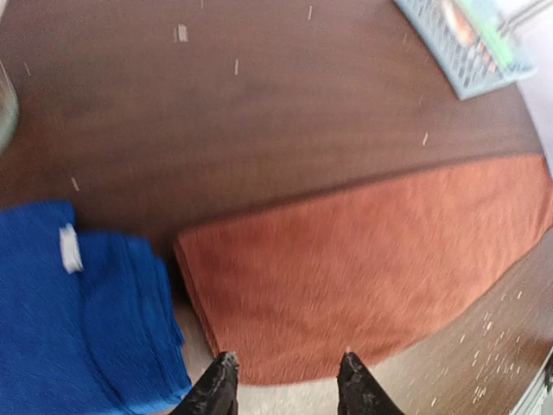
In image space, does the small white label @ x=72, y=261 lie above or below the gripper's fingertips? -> above
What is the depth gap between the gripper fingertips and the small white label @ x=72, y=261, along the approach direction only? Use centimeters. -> 3.3 cm
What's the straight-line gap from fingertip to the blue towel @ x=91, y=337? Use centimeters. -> 8.4 cm
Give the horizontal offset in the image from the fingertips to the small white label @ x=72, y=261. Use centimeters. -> left by 10.6 cm
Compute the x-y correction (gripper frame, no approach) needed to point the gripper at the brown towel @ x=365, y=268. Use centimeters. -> right by 6.0 cm, then down by 3.7 cm
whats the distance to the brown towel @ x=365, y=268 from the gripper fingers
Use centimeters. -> 13.6 cm
